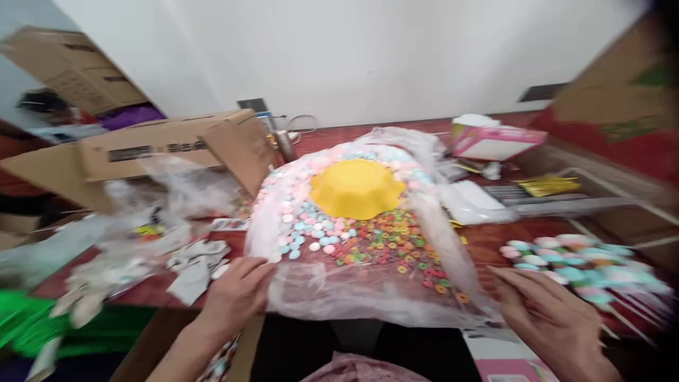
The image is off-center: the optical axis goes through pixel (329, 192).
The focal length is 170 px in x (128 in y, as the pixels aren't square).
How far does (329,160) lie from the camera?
1.734ft

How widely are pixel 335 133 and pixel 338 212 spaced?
2.834ft

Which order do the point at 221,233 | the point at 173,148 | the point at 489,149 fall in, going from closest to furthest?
the point at 173,148, the point at 221,233, the point at 489,149

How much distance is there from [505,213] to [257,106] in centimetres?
132.9

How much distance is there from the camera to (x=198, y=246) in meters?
0.401

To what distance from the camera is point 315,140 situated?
0.999 metres

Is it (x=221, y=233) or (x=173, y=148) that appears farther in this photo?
(x=221, y=233)

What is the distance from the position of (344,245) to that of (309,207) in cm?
15.5

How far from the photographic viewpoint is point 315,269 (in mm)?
361

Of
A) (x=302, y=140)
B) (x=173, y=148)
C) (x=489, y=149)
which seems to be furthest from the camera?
(x=302, y=140)

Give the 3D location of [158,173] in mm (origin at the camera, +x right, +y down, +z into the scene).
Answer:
(-422, -62, 411)

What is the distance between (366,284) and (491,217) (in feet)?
1.140

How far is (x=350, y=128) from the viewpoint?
116.8cm

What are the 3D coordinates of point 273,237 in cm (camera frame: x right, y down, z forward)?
(-12.9, 13.6, 38.0)

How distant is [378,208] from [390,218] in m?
0.043

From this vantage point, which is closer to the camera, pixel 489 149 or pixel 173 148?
pixel 173 148

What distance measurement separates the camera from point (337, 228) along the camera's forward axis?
0.425m

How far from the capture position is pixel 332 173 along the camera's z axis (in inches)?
16.17

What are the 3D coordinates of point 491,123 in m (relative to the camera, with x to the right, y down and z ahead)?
(0.563, -0.320, 0.580)

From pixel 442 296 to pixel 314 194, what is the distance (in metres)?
0.374

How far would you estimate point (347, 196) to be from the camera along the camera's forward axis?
1.294ft

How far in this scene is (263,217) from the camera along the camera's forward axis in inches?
16.27
